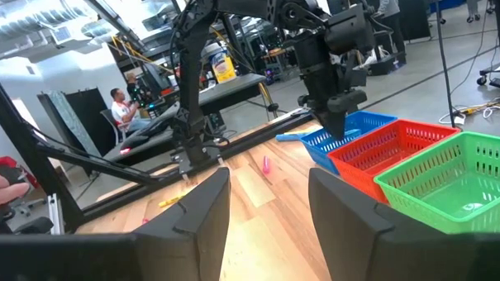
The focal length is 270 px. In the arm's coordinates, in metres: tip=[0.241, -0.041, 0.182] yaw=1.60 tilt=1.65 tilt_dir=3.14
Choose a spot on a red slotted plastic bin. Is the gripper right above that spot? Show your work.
Red slotted plastic bin: at (365, 157)
Spot straight below the gripper: below the image
Gap right in the image ≈ 0.144 m
Gap up in the image ≈ 0.328 m
Image right, in the arm's axes = (cos(yaw), sin(yaw)) = (cos(1.60), sin(1.60)) = (-0.029, 1.000)
Image up, in the arm's axes = (-sin(yaw), cos(yaw)) = (-1.000, -0.029)
Move = gap right · image right + gap up · image up = 0.144 · (-0.029, 1.000) + 0.328 · (-1.000, -0.029) = (-0.332, 0.134) m
Target = tip + move = (0.241, -0.041) + (-0.332, 0.134) = (-0.091, 0.093) m
Length of the move = √((-0.332)² + 0.134²) = 0.358 m
Lined up (within 0.02 m)? 0.358 ≥ 0.02, so no
